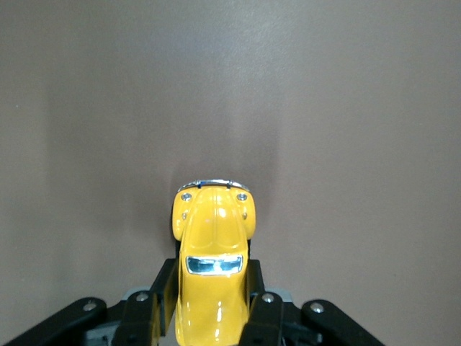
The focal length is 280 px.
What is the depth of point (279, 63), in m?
0.171
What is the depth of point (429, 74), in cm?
18.2
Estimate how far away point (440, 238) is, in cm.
19.3
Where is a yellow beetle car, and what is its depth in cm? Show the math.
Location: (213, 214)
Edge pixels: (178, 262), (247, 262)
Apparent size = 247 - 178 = 69 px
Real size ~ 3.5 cm
Depth = focal length * real size / apparent size = 280 * 3.5 / 69 = 14.2 cm
